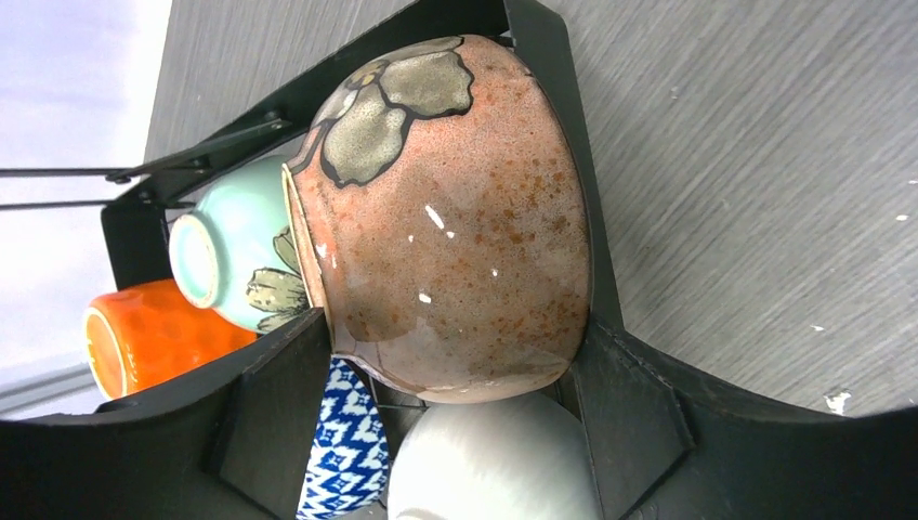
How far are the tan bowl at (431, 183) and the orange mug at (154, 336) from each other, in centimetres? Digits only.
29.0

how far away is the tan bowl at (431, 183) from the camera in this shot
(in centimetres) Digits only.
11.5

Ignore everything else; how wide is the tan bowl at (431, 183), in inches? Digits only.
3.1

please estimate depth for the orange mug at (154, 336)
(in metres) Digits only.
0.313

